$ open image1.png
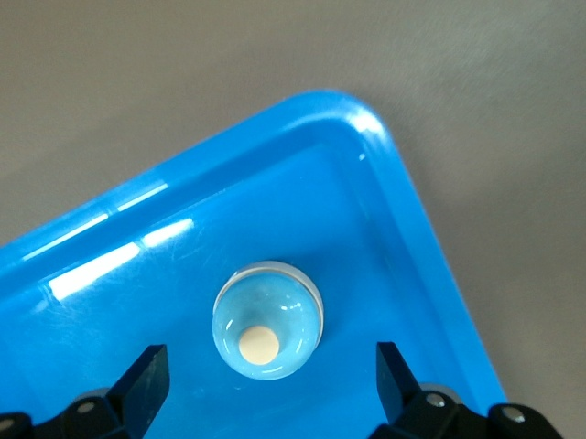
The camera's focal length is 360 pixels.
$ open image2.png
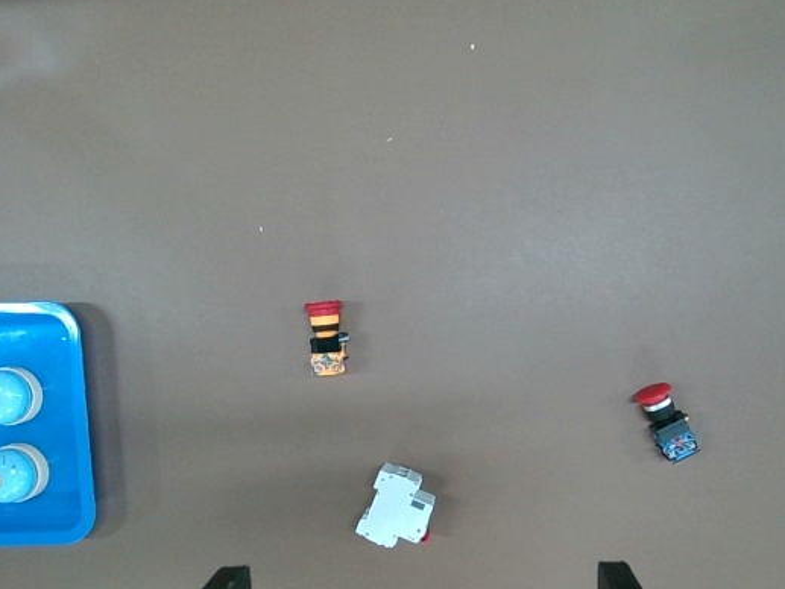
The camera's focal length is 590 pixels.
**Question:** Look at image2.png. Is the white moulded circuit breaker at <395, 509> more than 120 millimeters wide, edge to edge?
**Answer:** no

